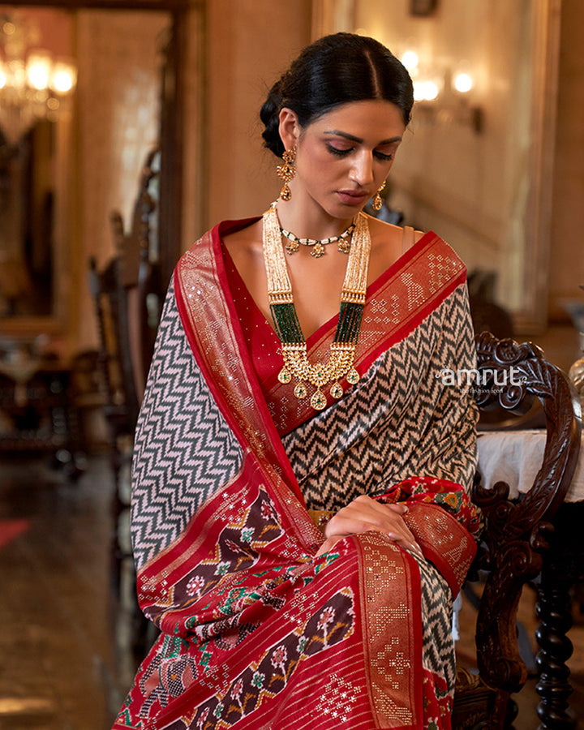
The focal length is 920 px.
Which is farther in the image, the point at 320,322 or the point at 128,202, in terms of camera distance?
the point at 128,202

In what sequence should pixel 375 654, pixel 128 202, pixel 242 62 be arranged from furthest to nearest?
pixel 128 202, pixel 242 62, pixel 375 654

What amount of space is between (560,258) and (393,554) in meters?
5.85

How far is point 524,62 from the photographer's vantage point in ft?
22.1

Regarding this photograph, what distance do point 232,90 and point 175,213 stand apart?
100 cm

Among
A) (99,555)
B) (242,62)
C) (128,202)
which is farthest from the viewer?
(128,202)

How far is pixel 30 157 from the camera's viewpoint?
8898 mm

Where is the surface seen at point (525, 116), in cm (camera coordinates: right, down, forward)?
(170, -181, 673)

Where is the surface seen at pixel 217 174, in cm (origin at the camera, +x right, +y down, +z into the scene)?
(-56, -143, 695)

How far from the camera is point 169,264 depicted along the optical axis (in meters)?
6.79

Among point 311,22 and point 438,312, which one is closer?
point 438,312

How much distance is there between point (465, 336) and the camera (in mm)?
1872

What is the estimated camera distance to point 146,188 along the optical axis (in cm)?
334

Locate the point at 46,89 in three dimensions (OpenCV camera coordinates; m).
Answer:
(-2.34, -2.62, 8.80)

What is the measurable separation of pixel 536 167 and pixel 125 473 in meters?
3.95

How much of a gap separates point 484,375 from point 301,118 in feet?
2.23

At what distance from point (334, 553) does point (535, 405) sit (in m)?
1.24

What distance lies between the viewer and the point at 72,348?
9.05m

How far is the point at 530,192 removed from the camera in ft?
22.1

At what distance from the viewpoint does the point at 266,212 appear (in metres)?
2.04

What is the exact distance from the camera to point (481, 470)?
2033 millimetres

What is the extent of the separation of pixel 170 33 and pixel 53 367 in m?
2.80

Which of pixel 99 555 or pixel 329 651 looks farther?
pixel 99 555
